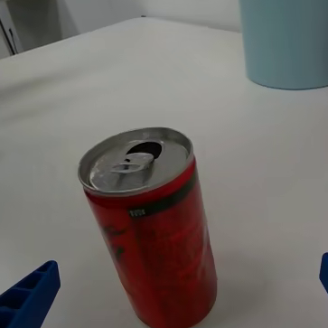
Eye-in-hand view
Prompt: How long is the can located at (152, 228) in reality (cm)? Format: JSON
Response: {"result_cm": 11.3}

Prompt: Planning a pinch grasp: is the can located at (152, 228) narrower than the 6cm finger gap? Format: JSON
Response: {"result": true}

